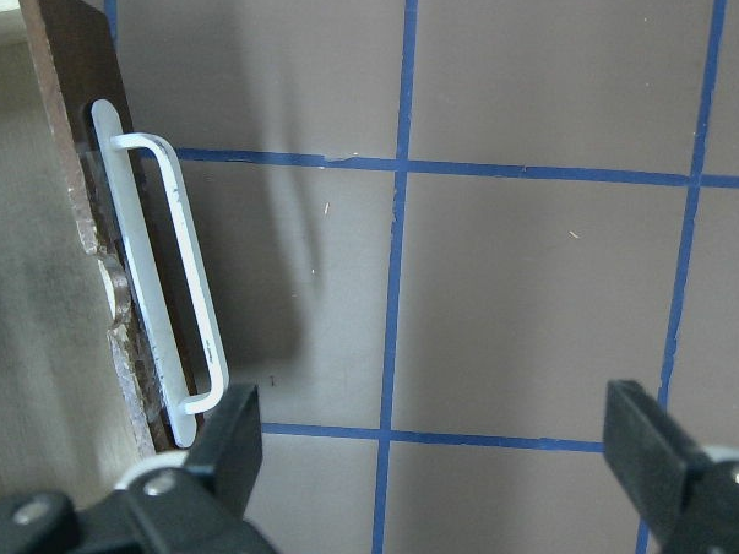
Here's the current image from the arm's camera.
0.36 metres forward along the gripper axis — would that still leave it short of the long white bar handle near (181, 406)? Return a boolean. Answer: false
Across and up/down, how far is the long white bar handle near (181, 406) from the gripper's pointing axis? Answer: 138 millimetres left, 85 millimetres down
